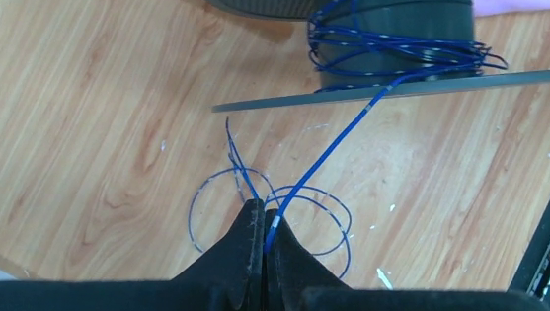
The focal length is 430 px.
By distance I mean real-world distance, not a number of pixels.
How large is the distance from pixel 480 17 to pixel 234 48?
238 mm

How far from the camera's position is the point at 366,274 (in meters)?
0.398

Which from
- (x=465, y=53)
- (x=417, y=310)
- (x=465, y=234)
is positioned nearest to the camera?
(x=417, y=310)

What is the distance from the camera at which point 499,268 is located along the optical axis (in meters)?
0.410

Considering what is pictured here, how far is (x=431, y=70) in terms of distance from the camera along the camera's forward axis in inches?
7.35

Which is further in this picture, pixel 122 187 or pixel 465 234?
pixel 465 234

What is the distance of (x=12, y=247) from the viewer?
370mm

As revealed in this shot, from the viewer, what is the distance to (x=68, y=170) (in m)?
0.376

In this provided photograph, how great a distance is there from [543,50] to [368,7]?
31.7 centimetres

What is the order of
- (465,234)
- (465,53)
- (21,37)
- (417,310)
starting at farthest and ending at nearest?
(465,234) → (21,37) → (465,53) → (417,310)

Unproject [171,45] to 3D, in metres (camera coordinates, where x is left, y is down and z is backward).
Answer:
(0.094, -0.100, -0.386)

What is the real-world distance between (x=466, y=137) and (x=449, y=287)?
14.3 centimetres

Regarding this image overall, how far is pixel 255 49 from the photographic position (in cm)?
39.3

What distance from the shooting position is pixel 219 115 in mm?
389

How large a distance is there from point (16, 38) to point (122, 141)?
0.434ft

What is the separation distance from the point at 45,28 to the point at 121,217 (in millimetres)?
183

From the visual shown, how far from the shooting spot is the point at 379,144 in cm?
40.2

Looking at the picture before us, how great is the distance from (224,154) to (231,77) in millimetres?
71

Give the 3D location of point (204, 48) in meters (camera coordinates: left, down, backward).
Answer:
(0.064, -0.097, -0.389)

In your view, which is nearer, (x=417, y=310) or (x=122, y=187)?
(x=417, y=310)

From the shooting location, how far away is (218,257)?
94 mm

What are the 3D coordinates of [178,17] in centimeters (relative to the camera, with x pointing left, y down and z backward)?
(8.8, -12.6, -38.7)

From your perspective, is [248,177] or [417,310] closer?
[417,310]
